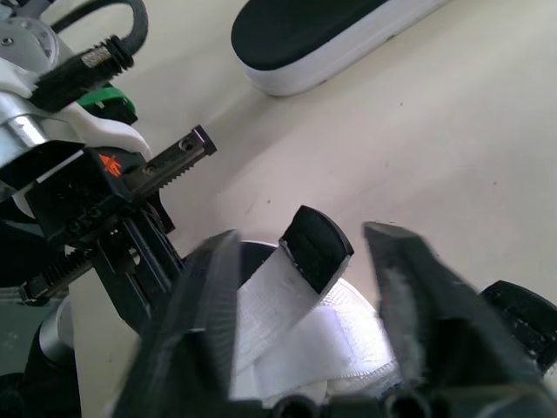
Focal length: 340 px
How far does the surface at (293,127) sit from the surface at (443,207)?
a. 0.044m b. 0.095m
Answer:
b. 0.095m
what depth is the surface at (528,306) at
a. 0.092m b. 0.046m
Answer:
a. 0.092m
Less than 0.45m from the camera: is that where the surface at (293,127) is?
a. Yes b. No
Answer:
a. Yes
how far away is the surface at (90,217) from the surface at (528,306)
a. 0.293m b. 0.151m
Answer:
b. 0.151m
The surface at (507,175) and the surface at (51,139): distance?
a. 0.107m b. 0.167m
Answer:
b. 0.167m
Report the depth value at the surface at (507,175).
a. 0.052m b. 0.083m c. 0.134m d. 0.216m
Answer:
c. 0.134m
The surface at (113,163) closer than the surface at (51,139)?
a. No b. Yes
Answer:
a. No
